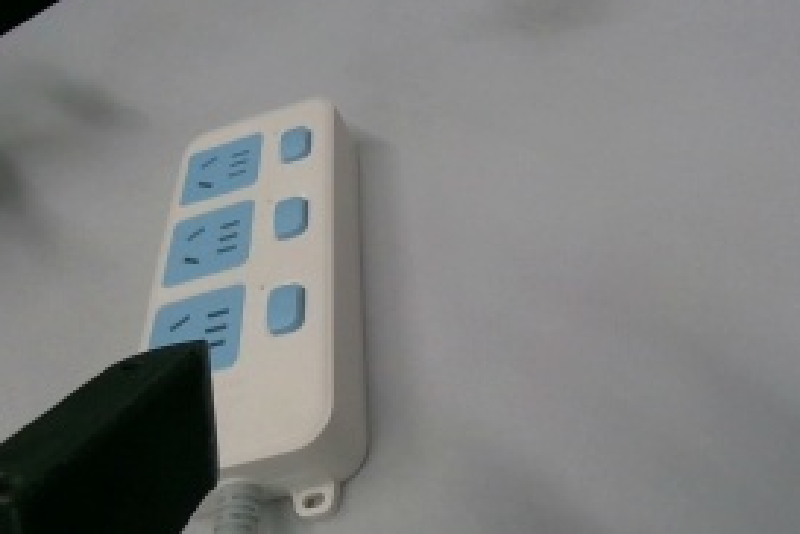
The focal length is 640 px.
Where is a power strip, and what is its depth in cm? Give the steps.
Position in the image: (259, 268)
Edge pixels: (146, 315), (360, 307)
Size in pixels = √((360 − 146)² + (315 − 307)²) = 214 px
True size ≈ 7.4 cm
Depth = focal length × true size ÷ size in pixels = 640 × 7.4 ÷ 214 = 22.1 cm
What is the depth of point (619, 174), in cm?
23.8
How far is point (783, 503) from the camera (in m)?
0.159
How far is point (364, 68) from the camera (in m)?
0.331
